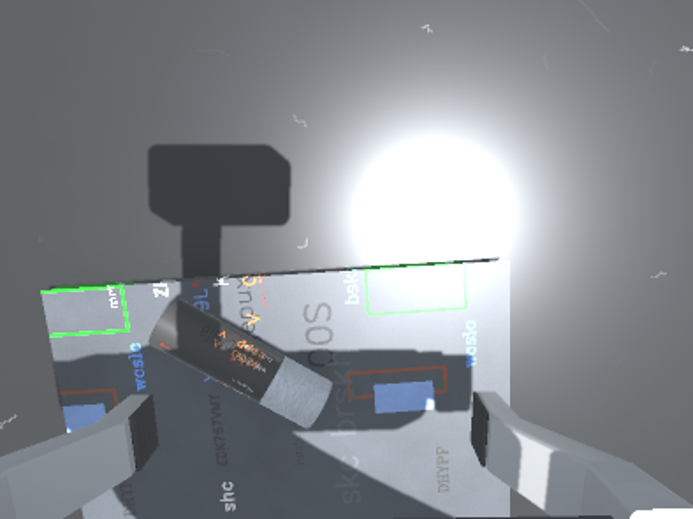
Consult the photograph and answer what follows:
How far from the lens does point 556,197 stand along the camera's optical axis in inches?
7.57

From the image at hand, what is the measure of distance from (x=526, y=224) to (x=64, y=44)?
20.1cm

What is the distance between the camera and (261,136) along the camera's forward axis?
190 mm

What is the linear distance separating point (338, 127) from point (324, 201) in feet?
0.100

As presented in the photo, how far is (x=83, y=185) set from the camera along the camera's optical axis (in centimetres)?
19.2

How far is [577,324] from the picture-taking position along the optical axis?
0.198 meters

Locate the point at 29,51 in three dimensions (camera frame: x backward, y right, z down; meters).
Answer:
(-0.186, -0.124, -0.081)

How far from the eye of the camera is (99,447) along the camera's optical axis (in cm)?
12.4

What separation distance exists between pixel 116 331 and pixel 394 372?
118 mm

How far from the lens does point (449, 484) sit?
19.6cm

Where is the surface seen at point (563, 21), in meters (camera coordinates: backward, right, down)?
(-0.185, 0.087, -0.095)

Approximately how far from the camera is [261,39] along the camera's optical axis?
186 mm

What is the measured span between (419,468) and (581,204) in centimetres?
13.6

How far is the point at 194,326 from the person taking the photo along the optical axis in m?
0.169
